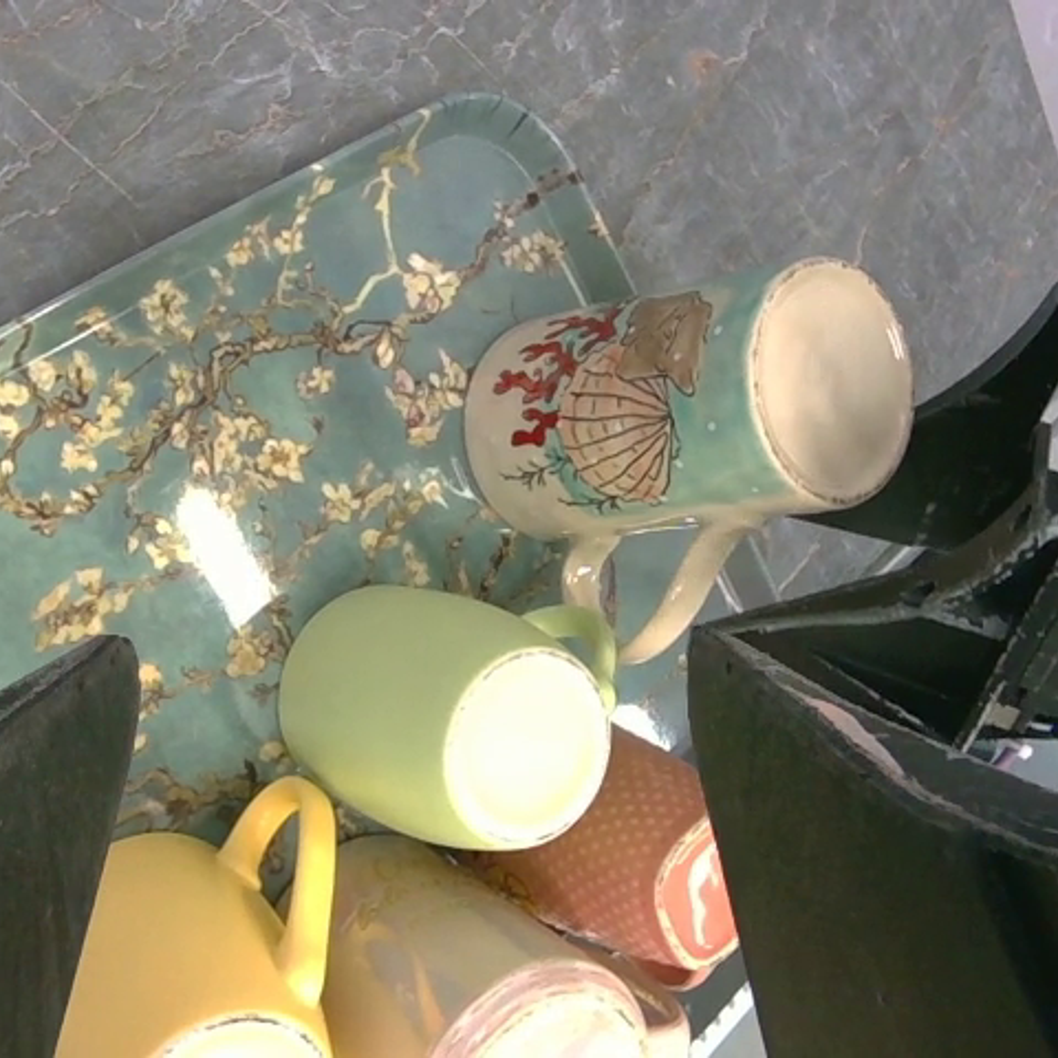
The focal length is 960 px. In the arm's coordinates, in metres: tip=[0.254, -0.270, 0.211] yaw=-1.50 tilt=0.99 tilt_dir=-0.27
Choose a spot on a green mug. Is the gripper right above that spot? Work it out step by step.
Green mug: at (441, 710)
Where the gripper would land: (152, 603)
Error right in the image: about 0.060 m
Error up in the image: about -0.027 m
Image right, in the arm's axes = (cos(yaw), sin(yaw)) = (cos(-1.50), sin(-1.50)) = (0.071, -0.997)
Image up, in the arm's axes = (-sin(yaw), cos(yaw)) = (0.997, 0.071)
Move = error right * image right + error up * image up = 0.060 * (0.071, -0.997) + (-0.027) * (0.997, 0.071) = (-0.023, -0.062) m
Target = tip + move = (0.254, -0.270) + (-0.023, -0.062) = (0.231, -0.332) m
Length of the move = sqrt((-0.023)^2 + (-0.062)^2) = 0.066 m
Lined up (within 0.02 m)? 0.066 >= 0.02, so no
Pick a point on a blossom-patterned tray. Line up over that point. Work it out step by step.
Blossom-patterned tray: at (168, 461)
Where the gripper would land: (152, 603)
Error right in the image: about 0.005 m
Error up in the image: about 0.049 m
Image right, in the arm's axes = (cos(yaw), sin(yaw)) = (cos(-1.50), sin(-1.50)) = (0.071, -0.997)
Image up, in the arm's axes = (-sin(yaw), cos(yaw)) = (0.997, 0.071)
Move = error right * image right + error up * image up = 0.005 * (0.071, -0.997) + 0.049 * (0.997, 0.071) = (0.049, -0.002) m
Target = tip + move = (0.254, -0.270) + (0.049, -0.002) = (0.303, -0.272) m
Length of the move = sqrt(0.049^2 + (-0.002)^2) = 0.049 m
Lined up already (within 0.02 m)? 0.049 >= 0.02, so no
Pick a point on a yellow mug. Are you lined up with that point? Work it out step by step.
Yellow mug: at (201, 975)
Where the gripper would land: (152, 603)
Error right in the image: about -0.006 m, after correcting for the viewing angle (in raw pixels, the point is right of the landing spot)
Error up in the image: about -0.092 m
Image right, in the arm's axes = (cos(yaw), sin(yaw)) = (cos(-1.50), sin(-1.50)) = (0.071, -0.997)
Image up, in the arm's axes = (-sin(yaw), cos(yaw)) = (0.997, 0.071)
Move = error right * image right + error up * image up = -0.006 * (0.071, -0.997) + (-0.092) * (0.997, 0.071) = (-0.092, -0.001) m
Target = tip + move = (0.254, -0.270) + (-0.092, -0.001) = (0.162, -0.271) m
Length of the move = sqrt((-0.092)^2 + (-0.001)^2) = 0.092 m
Lined up (within 0.02 m)? 0.092 >= 0.02, so no
